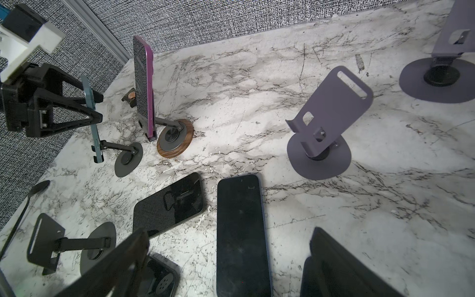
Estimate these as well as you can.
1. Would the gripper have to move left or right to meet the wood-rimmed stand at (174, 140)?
For the wood-rimmed stand at (174, 140), it's left.
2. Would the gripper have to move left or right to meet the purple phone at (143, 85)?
For the purple phone at (143, 85), it's left.
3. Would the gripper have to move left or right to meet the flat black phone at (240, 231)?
For the flat black phone at (240, 231), it's right.
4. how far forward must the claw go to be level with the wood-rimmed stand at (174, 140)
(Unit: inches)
About 10.8 inches.
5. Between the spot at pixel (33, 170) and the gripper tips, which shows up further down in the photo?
The gripper tips are further down in the photo.
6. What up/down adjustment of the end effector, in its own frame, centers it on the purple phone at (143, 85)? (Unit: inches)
You'd move 1.9 inches up.
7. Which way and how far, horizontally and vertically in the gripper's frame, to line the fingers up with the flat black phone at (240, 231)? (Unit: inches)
It's 0.4 inches right and 4.7 inches down.
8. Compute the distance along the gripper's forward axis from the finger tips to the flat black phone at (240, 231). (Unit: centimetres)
About 9.6 centimetres.
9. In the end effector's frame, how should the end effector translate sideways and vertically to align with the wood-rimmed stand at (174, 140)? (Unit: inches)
You'd move 5.1 inches left and 2.8 inches down.
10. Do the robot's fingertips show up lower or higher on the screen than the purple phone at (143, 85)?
The robot's fingertips are lower in the image.
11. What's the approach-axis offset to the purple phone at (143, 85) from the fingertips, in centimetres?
I'd say 21.9 centimetres.
